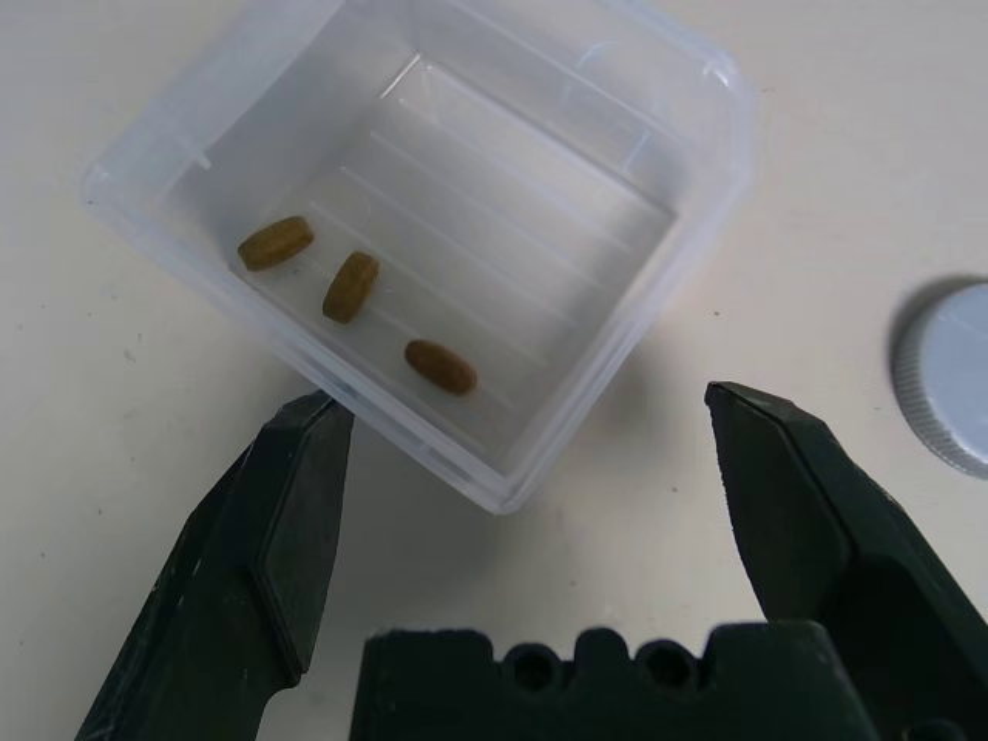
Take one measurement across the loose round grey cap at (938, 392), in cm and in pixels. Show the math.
Real span ≈ 3.9 cm
Opposite edges: (938, 298), (938, 457)
Span in pixels = 457 − 298 = 159 px
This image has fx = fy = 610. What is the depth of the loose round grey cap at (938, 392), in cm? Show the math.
Distance = focal length × real span / span in pixels = 610 × 3.9 / 159 = 15.0 cm
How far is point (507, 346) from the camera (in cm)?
15.6
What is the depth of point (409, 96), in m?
0.177
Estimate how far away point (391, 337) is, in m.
0.158
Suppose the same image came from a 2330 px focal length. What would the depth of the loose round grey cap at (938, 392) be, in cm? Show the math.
Distance = focal length × real span / span in pixels = 2330 × 3.9 / 159 = 57.2 cm
